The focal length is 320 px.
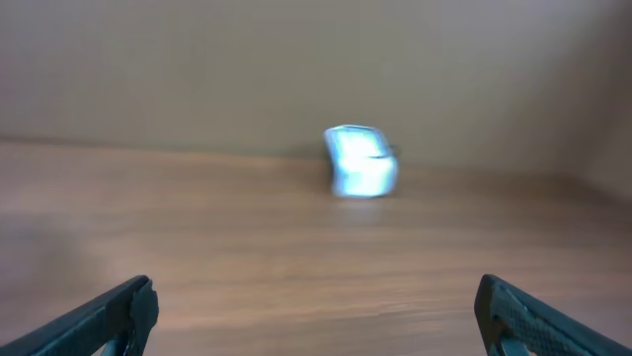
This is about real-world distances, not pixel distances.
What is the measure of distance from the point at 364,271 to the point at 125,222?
297 mm

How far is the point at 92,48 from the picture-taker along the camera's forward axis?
482mm

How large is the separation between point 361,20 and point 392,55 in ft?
0.30

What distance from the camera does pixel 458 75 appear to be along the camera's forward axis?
26.22 inches

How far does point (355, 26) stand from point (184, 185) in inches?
15.71

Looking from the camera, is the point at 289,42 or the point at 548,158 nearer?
the point at 289,42

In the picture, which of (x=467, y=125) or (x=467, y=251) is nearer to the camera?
(x=467, y=251)

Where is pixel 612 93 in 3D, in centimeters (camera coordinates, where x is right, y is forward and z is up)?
(73.4, 78.7, 21.2)

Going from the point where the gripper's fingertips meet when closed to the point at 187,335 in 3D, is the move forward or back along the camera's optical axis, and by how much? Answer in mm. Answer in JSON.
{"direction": "forward", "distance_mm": 178}

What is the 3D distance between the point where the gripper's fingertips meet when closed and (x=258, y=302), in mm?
248

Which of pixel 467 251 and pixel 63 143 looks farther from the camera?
pixel 63 143

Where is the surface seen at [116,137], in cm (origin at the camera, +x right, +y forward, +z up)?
(-35.1, 55.6, 7.2)

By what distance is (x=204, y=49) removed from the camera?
52.5 cm

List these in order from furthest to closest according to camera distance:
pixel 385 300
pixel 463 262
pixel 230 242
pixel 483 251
1. pixel 483 251
2. pixel 463 262
3. pixel 230 242
4. pixel 385 300

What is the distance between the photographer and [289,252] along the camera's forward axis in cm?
39.5

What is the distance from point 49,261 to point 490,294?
389mm

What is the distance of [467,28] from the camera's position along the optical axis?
61.9 centimetres

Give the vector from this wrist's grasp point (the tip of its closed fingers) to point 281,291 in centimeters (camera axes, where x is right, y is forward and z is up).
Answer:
(-3.6, 24.4, -8.5)

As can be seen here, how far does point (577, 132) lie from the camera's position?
32.40 inches

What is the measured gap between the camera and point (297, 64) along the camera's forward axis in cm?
57.6

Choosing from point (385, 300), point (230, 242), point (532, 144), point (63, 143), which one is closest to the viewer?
point (385, 300)

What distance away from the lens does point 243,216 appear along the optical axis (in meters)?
0.44

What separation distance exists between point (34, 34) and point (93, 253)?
1.162 feet

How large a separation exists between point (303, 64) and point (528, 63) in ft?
1.64

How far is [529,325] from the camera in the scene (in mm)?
71

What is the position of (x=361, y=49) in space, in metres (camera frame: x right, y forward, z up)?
(0.083, 0.591, 0.238)

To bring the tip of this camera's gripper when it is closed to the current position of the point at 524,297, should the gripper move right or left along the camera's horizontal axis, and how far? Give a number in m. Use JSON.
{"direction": "right", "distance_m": 0.051}
